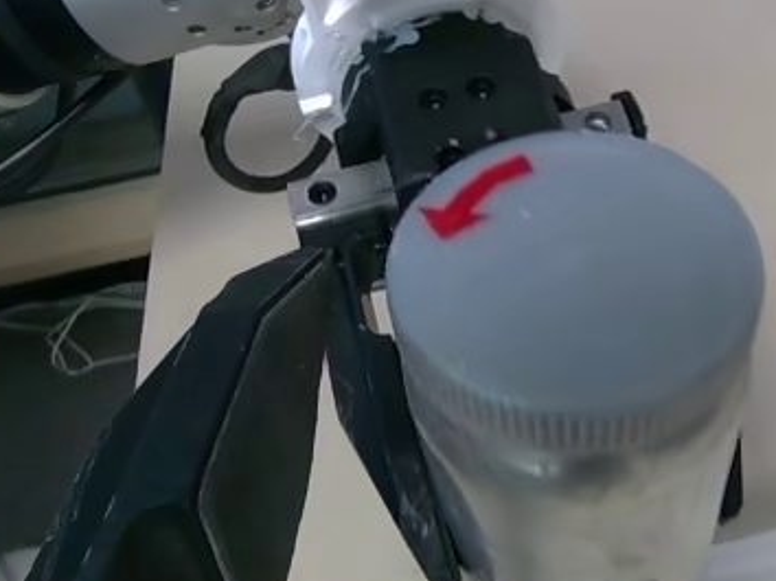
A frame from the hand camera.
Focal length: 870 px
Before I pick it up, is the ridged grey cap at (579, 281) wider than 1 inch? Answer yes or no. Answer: Yes.
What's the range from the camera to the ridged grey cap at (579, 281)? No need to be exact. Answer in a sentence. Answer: The ridged grey cap at (579, 281) is at a depth of 5 inches.
